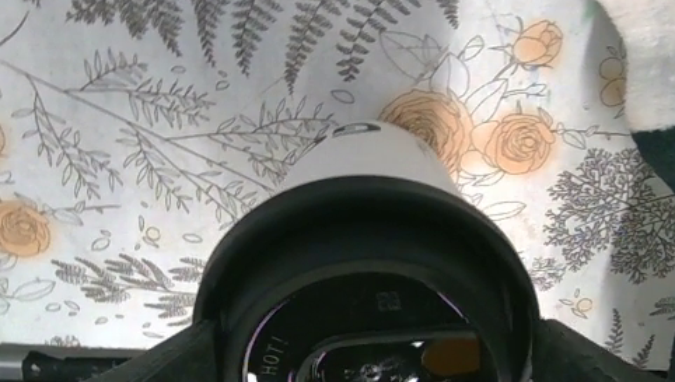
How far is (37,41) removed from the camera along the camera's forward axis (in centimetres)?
23.6

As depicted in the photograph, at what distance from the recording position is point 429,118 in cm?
24.4

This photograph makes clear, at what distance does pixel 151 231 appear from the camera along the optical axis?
26.5cm

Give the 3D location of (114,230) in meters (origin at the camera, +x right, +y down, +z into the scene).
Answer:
(-0.095, 0.017, 0.265)

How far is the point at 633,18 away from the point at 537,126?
5.8cm

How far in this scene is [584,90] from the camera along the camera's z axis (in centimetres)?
23.8

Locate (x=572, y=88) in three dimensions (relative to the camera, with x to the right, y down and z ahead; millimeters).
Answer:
(94, -41, 238)

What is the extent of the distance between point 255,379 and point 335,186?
0.159ft

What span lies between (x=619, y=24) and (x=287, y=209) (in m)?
0.144

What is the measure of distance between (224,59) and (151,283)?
4.21 inches

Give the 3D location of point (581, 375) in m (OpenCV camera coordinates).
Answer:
(0.046, 0.035, 0.108)

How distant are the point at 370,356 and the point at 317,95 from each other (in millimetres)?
129

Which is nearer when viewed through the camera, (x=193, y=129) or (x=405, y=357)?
(x=405, y=357)

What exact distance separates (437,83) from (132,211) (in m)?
0.138

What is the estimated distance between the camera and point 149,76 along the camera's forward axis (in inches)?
9.45

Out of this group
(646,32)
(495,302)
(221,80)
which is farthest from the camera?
(221,80)

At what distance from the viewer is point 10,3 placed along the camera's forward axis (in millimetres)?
231

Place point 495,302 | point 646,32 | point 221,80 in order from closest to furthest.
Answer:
point 495,302 → point 646,32 → point 221,80

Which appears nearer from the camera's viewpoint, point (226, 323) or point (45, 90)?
point (226, 323)

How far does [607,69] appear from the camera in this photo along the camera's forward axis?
0.235 meters

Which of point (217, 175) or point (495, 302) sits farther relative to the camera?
point (217, 175)

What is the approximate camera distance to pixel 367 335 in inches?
5.12

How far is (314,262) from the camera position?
0.125 m
